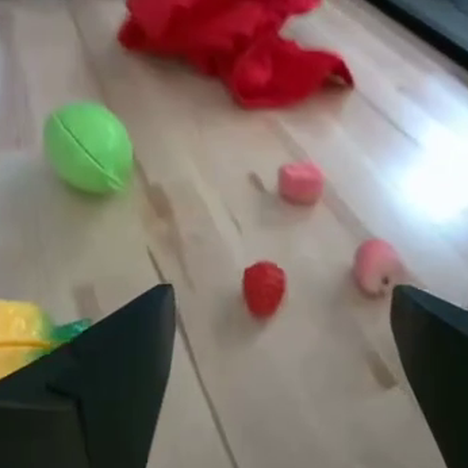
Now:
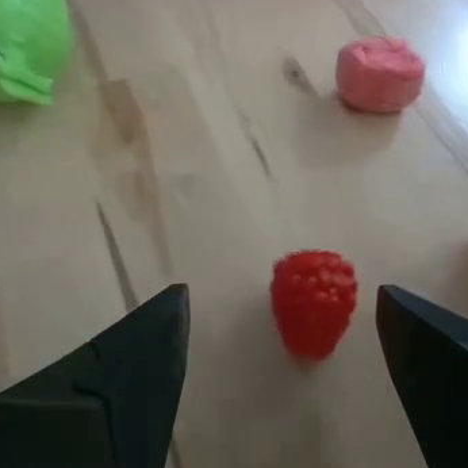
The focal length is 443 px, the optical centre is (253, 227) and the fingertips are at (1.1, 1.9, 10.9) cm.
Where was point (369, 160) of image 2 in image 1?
[297, 227]
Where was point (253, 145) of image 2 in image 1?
[232, 219]
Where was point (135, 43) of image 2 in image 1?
[164, 165]
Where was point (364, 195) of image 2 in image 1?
[293, 244]
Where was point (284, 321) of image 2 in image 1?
[249, 298]
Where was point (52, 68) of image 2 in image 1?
[123, 176]
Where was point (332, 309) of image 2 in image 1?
[273, 290]
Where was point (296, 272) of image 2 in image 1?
[255, 273]
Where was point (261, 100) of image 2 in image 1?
[237, 196]
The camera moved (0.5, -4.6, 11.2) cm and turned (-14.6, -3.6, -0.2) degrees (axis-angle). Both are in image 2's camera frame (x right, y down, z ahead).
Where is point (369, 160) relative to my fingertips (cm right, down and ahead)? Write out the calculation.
In image 1: (297, 227)
Lens distortion: small
With the camera's turn undone = (297, 227) rotated by (14.6, 3.6, 0.2) degrees = (328, 111)
Shift in y = 111 - 160 = -49 px
Pixels from centre = 111 - 227 = -116 px
Depth = (focal length * move down - pixels from centre * move ahead) / shift = (443 * (-4.6) - (-116) * 11.2) / (-49) = (-2037.8 - (-1299.2)) / (-49) = -738.6 / (-49) = 15.1 cm
Right of the camera = (x - centre x) * depth / focal length = (369 - 253) * 15.1 / 443 = 4.0 cm
Down from the camera = (y - centre y) * depth / focal length = (160 - 227) * 15.1 / 443 = -2.3 cm
Offset = (right, down, depth) - fingertips = (4.0, -2.3, 15.1) - (1.1, 1.9, 10.9) = (2.9, -4.2, 4.2) cm
Between the fingers? no
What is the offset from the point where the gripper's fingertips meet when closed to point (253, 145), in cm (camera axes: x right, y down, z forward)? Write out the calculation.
In image 1: (232, 219)
Lens distortion: small
With the camera's turn undone = (232, 219) rotated by (14.6, 3.6, 0.2) degrees = (260, 103)
Shift in y = 103 - 145 = -42 px
Pixels from centre = 103 - 227 = -124 px
Depth = (focal length * move down - pixels from centre * move ahead) / shift = (443 * (-4.6) - (-124) * 11.2) / (-42) = (-2037.8 - (-1388.8)) / (-42) = -649 / (-42) = 15.5 cm
Right of the camera = (x - centre x) * depth / focal length = (253 - 253) * 15.5 / 443 = 0.0 cm
Down from the camera = (y - centre y) * depth / focal length = (145 - 227) * 15.5 / 443 = -2.9 cm
Offset = (right, down, depth) - fingertips = (0.0, -2.9, 15.5) - (1.1, 1.9, 10.9) = (-1.1, -4.8, 4.6) cm
Between the fingers? no
